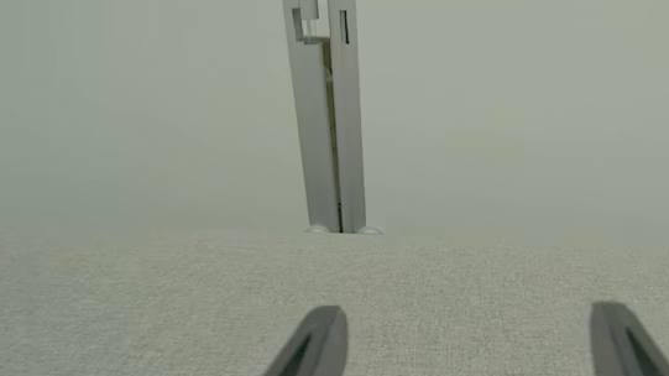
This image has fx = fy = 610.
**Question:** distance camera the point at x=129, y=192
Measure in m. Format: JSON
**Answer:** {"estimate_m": 0.862}

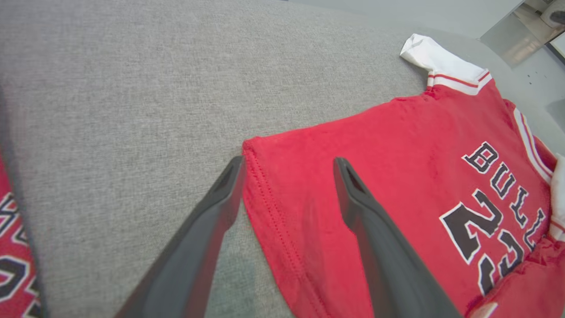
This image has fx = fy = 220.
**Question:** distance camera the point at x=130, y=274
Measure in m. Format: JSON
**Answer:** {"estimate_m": 0.107}

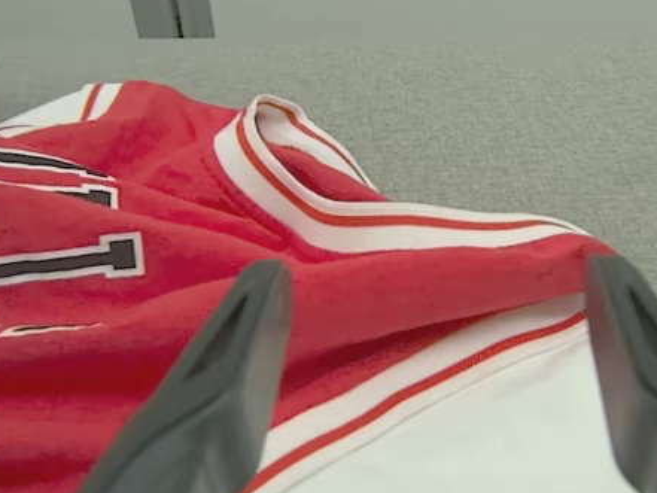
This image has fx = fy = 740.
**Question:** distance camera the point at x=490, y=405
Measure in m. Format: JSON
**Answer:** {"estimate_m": 0.204}

